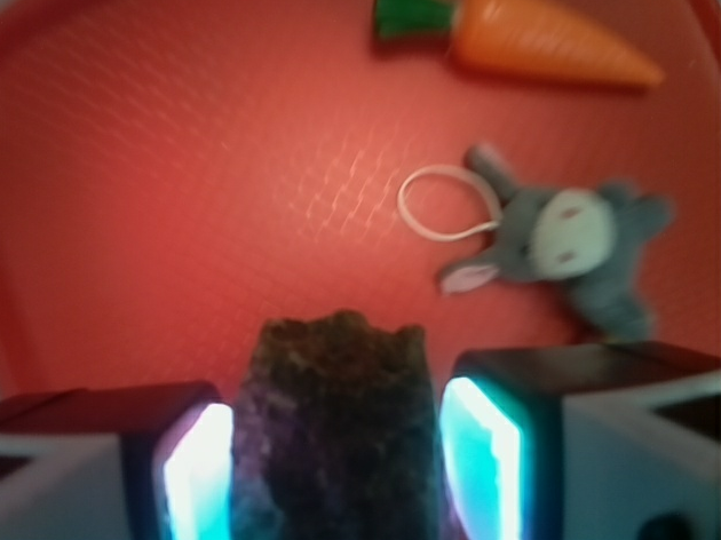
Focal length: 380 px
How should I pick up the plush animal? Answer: Grip it gently around the body and keep the string loop from snagging.
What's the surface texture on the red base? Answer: Fine raised mesh-like pattern
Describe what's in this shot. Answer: A gripper with glowing fingertips has a dark, rough object between its jaws over a red surface, with a grey plush animal and a toy carrot lying nearby.
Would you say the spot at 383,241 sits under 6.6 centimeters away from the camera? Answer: no
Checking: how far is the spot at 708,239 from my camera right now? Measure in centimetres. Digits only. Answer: 16.8
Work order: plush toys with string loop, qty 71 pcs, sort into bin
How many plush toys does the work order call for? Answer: 71 pcs
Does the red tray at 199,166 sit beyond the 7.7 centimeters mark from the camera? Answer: yes
